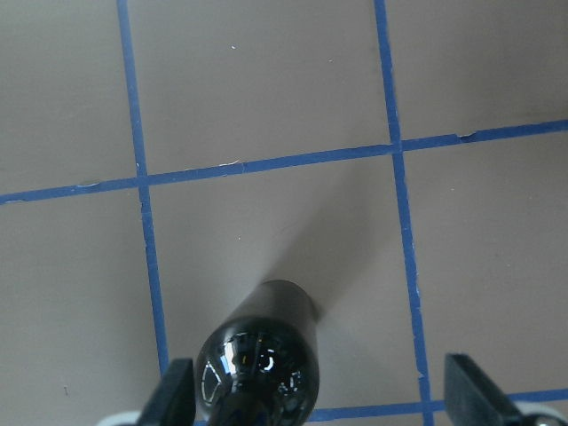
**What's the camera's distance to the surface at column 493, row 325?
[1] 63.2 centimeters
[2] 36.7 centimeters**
[2] 36.7 centimeters

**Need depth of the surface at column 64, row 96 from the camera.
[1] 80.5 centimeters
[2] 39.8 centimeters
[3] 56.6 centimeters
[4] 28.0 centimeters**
[2] 39.8 centimeters

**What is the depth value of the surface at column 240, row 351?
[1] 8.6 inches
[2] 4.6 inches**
[1] 8.6 inches

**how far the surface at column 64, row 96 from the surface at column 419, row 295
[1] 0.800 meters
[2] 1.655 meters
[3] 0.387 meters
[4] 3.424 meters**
[3] 0.387 meters

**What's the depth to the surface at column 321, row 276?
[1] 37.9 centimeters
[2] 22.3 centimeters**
[1] 37.9 centimeters

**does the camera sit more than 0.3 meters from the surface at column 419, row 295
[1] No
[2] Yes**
[2] Yes

